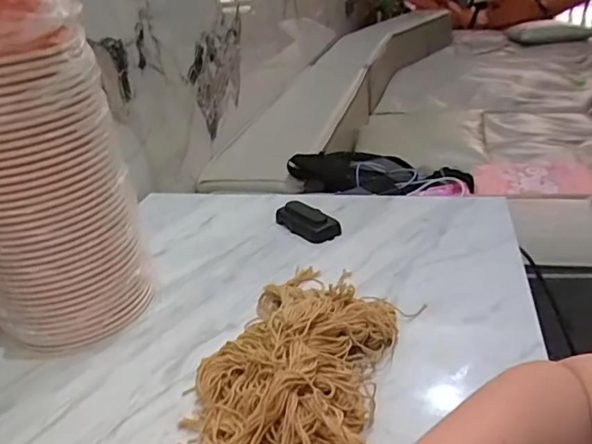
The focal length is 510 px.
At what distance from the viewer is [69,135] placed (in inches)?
18.80

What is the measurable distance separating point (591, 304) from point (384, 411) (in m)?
0.440

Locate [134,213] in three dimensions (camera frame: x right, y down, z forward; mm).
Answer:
(-191, -10, 602)

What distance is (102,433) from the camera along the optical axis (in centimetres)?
45.1

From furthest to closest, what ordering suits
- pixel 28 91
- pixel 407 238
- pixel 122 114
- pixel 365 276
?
pixel 122 114
pixel 407 238
pixel 365 276
pixel 28 91

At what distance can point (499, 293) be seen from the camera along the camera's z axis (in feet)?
1.813

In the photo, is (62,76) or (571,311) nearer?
(62,76)

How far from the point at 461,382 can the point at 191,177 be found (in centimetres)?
75.9

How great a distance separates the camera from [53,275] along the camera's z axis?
20.40 inches

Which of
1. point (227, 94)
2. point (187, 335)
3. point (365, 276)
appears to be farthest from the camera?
point (227, 94)

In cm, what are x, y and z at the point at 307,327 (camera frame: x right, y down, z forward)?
(1.1, 9.3, 45.1)

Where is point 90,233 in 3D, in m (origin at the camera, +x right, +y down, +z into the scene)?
(-0.207, 0.012, 0.516)

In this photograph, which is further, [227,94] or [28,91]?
[227,94]

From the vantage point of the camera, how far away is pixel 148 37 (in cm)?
93.6

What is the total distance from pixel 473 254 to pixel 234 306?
11.93 inches

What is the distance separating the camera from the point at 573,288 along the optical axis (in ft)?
2.280

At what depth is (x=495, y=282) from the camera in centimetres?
56.9

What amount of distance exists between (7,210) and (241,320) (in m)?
0.254

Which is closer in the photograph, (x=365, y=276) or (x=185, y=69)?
(x=365, y=276)

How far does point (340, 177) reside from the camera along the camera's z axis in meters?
1.037

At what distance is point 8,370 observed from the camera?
21.06 inches

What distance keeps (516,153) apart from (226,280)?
1.145 meters

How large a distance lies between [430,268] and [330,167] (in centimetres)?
46.6
